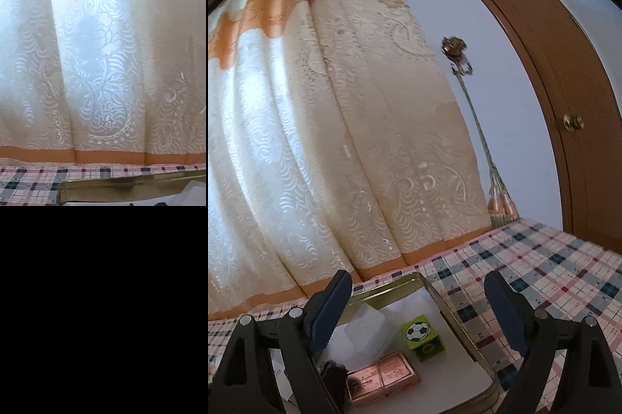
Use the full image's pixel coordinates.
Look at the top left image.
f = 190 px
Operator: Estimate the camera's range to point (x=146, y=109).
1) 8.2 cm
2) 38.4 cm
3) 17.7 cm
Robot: 2
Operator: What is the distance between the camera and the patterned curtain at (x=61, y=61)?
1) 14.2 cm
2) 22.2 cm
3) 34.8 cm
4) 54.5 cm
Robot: 3
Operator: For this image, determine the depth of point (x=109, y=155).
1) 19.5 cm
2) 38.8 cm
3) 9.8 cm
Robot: 2
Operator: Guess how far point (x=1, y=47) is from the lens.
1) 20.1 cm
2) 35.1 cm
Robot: 2
